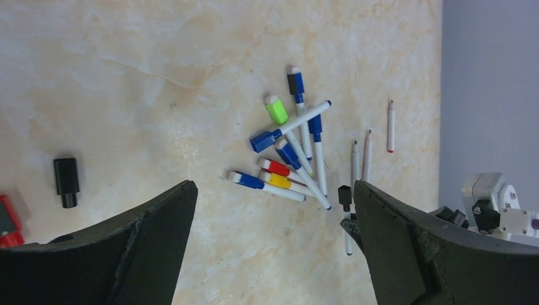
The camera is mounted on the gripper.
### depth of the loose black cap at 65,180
Approximately 182 millimeters.

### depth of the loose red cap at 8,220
Approximately 166 millimeters.

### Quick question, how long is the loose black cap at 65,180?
Approximately 35 millimeters.

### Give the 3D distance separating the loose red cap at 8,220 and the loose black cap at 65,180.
Approximately 35 millimeters.

